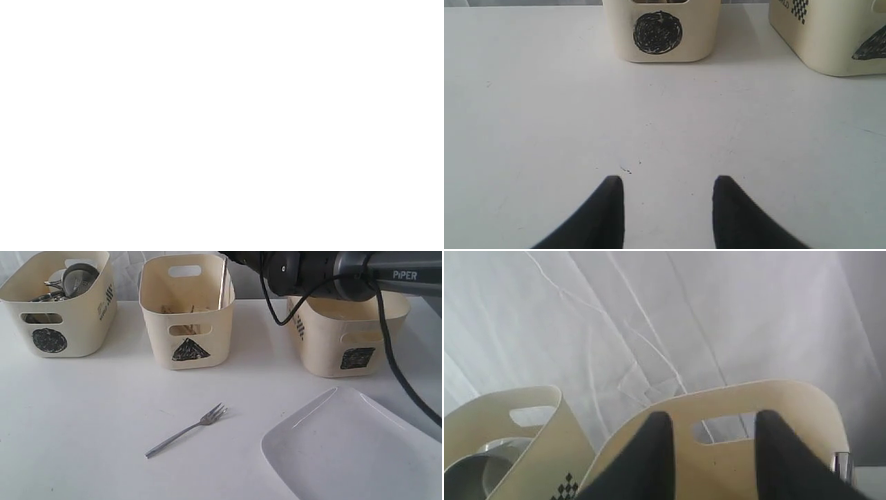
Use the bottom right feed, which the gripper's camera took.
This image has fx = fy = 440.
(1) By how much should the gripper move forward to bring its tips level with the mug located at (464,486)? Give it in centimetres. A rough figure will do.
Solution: around 25 centimetres
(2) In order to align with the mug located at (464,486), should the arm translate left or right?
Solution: left
